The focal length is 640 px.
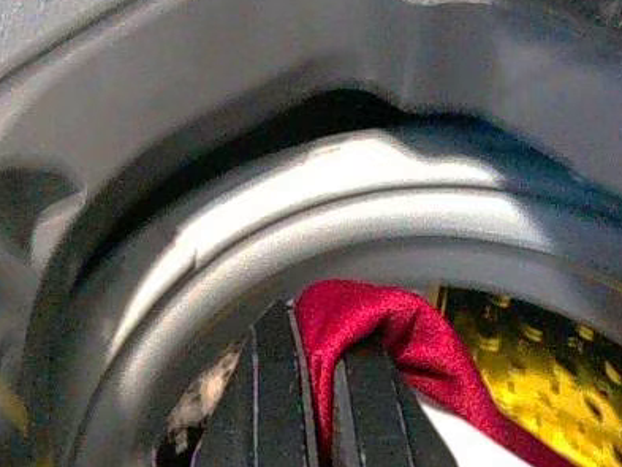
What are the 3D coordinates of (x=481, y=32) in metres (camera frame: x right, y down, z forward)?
(0.075, -0.089, 0.294)

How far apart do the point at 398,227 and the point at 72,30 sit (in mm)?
216

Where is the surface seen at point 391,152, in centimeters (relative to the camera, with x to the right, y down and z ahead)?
(4.7, -4.8, 39.1)

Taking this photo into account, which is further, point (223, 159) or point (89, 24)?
point (223, 159)

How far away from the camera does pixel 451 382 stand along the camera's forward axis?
0.102 metres

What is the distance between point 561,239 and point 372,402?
1.048 feet

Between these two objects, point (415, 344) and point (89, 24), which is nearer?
point (415, 344)

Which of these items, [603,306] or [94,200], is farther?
[603,306]

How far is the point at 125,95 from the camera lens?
0.295 metres

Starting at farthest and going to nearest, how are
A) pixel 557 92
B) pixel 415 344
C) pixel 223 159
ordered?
pixel 223 159 → pixel 557 92 → pixel 415 344

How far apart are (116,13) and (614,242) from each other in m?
0.281

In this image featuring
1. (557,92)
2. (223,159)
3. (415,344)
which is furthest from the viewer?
(223,159)

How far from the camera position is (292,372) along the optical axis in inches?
3.38

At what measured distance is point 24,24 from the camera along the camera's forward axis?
0.422 meters

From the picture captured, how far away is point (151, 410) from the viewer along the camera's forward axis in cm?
34.7

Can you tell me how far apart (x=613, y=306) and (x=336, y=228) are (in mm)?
159

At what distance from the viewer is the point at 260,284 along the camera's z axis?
1.246 ft

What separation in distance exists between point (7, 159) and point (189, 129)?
0.317ft

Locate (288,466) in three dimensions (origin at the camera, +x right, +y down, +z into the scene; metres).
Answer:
(-0.003, 0.026, 0.072)

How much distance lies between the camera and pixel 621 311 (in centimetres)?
37.4

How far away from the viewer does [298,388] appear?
8.3 centimetres

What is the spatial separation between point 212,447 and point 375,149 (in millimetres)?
329

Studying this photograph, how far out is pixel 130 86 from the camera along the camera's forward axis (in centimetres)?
29.5
